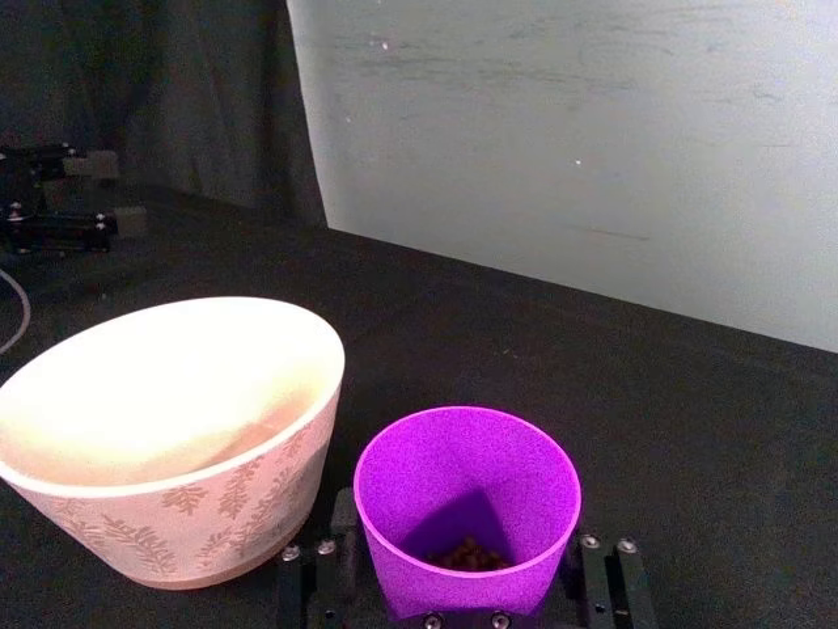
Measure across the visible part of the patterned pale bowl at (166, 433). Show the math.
Actual size ≈ 13.2 cm
Edge pixels: (172, 304), (172, 589)
Size in pixels = 589 - 304 = 285 px
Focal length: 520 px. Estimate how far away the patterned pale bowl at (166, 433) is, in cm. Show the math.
Distance = focal length × actual size / size in pixels = 520 × 13.2 / 285 = 24.1 cm
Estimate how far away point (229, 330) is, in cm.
26.9
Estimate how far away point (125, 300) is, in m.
0.45
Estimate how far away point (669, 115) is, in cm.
60.5
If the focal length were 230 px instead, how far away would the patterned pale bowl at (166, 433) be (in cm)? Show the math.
Distance = focal length × actual size / size in pixels = 230 × 13.2 / 285 = 10.7 cm
